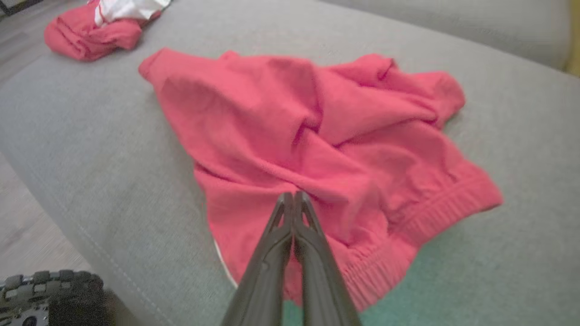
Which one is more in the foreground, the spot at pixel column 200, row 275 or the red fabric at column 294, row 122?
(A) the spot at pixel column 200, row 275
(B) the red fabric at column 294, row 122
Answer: B
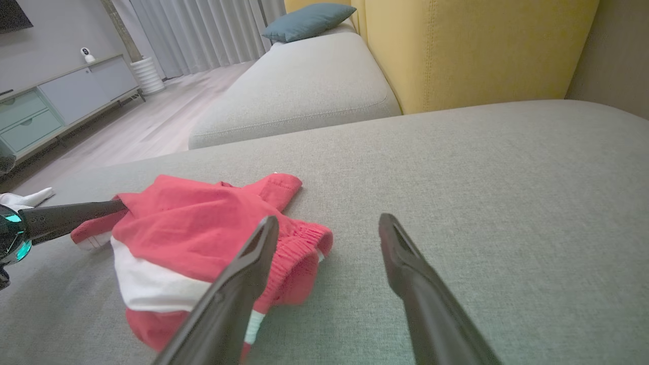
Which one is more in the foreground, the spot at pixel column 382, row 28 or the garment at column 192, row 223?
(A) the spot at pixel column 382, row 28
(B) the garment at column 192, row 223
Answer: B
